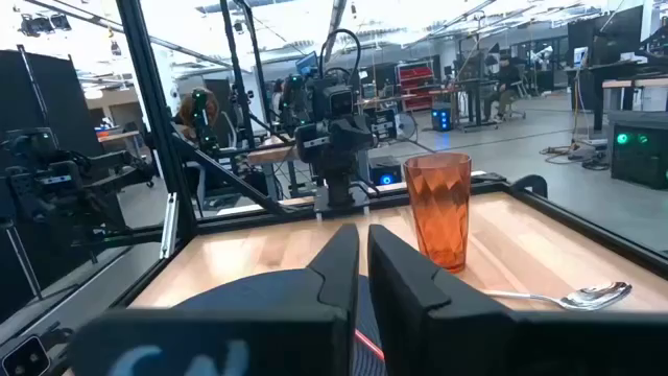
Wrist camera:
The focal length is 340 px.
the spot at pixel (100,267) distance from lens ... 269 cm
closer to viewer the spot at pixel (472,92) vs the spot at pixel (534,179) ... the spot at pixel (534,179)
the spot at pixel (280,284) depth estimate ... 53 cm
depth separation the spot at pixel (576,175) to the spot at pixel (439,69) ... 206 cm
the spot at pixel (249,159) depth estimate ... 200 cm
